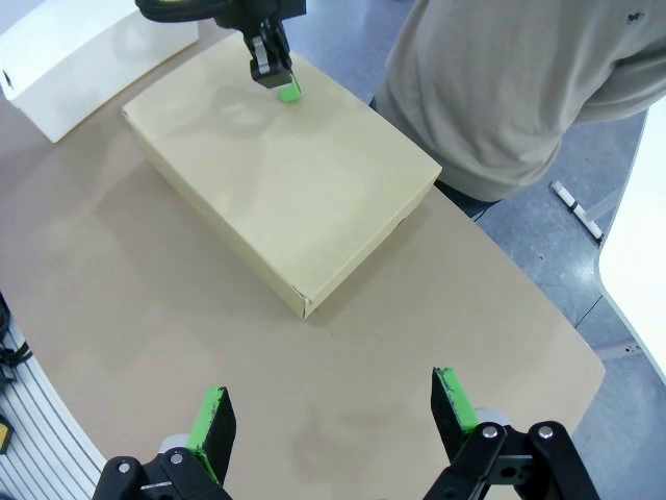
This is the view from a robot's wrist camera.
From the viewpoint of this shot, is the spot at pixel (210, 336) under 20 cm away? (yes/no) No.
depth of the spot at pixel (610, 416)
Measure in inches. 51.1 in.
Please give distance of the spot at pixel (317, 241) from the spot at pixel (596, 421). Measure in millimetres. 1683 mm.
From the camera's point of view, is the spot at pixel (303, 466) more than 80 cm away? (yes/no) No.
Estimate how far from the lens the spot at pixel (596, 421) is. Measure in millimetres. 1290 mm.
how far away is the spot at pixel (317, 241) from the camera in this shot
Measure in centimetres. 37.0 cm.
